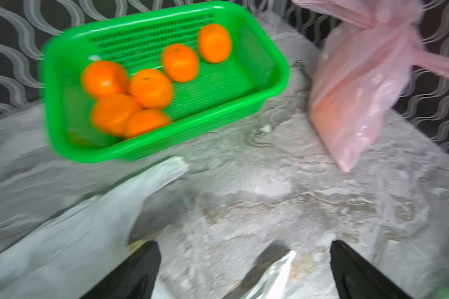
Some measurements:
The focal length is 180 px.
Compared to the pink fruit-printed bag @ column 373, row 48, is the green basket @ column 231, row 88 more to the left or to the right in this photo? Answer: left
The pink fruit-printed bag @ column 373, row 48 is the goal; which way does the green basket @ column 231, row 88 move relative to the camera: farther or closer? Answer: closer
